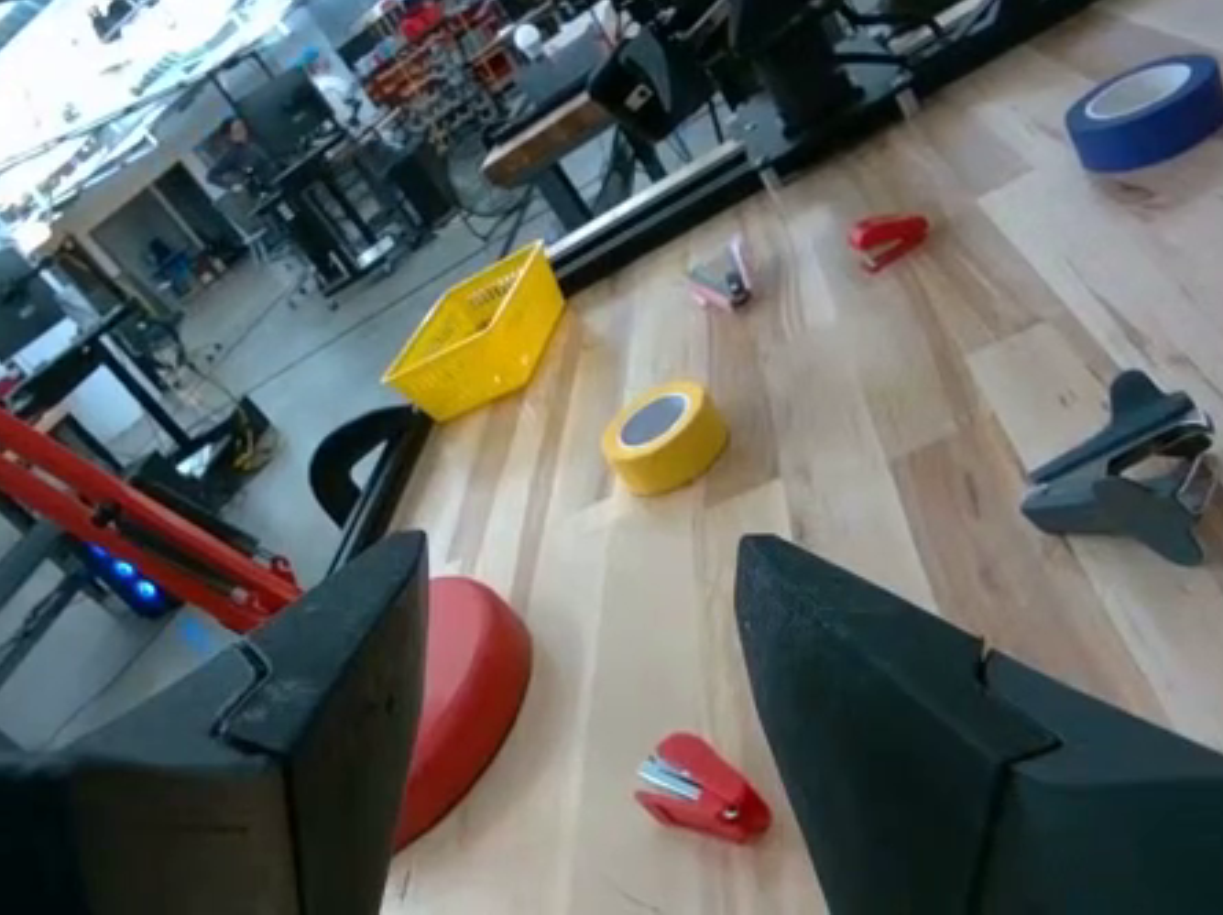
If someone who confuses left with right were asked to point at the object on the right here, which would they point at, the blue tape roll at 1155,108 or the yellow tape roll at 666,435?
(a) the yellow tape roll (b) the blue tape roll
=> (a) the yellow tape roll
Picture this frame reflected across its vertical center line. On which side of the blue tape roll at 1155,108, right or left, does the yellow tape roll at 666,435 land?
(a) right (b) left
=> (a) right
